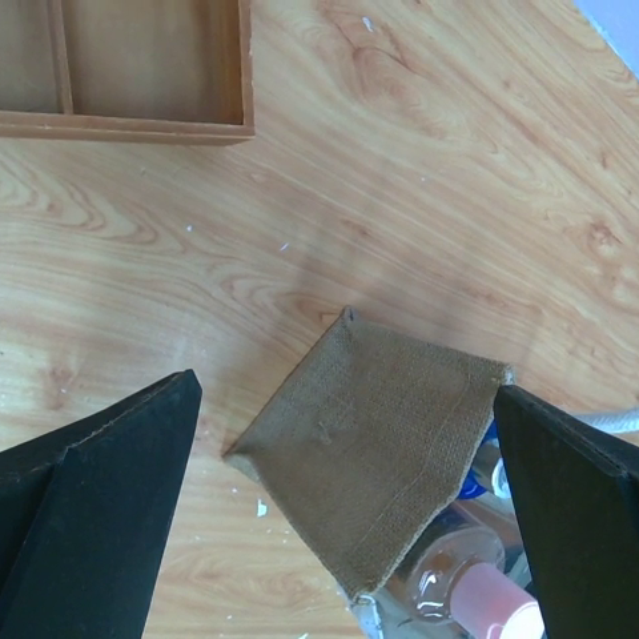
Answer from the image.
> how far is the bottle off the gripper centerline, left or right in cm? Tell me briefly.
Close to 4.9 centimetres to the right.
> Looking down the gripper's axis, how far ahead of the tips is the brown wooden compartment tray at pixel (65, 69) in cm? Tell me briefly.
18.2 centimetres forward.
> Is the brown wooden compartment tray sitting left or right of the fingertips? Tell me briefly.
Left.
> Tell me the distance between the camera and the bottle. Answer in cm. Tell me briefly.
Roughly 24.2 centimetres from the viewpoint.
